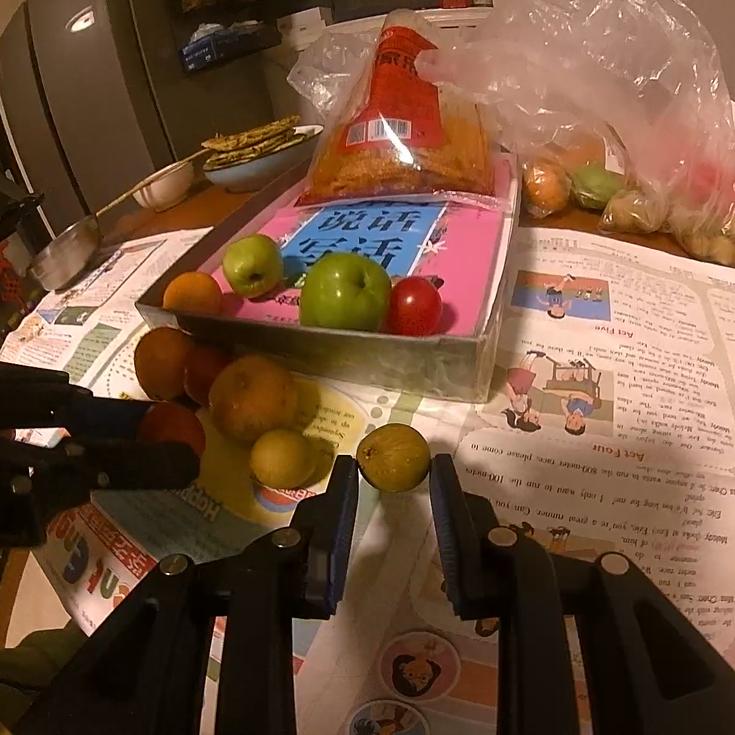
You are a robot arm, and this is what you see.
Operator: What is the true 3D distance from the small yellow-brown fruit seen at (x=393, y=457) to the grey tray seen at (x=338, y=353) in m?
Robot: 0.066 meters
Operator: For the log: distance between the snack bag seen at (x=400, y=138) and the red tomato seen at (x=413, y=307) in m?
Robot: 0.191 meters
Operator: Edge to edge, how wide is the small yellow-brown fruit in m?
Robot: 0.023 meters
Operator: Estimate how far from the lens the grey tray is. In m, please.
Robot: 0.162 meters
